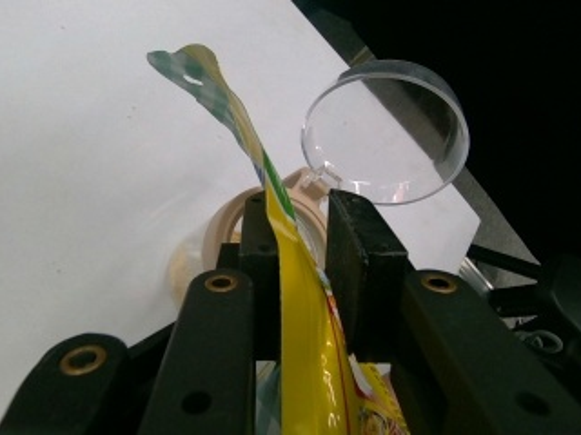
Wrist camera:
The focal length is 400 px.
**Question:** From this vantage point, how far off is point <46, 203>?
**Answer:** 9.5 inches.

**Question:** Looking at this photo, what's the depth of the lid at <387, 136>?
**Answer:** 8.3 inches.

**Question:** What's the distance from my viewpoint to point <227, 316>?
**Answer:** 2.6 inches.

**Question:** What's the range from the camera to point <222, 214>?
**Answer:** 8.0 inches.

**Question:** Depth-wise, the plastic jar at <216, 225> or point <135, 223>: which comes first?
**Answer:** The plastic jar at <216, 225>.

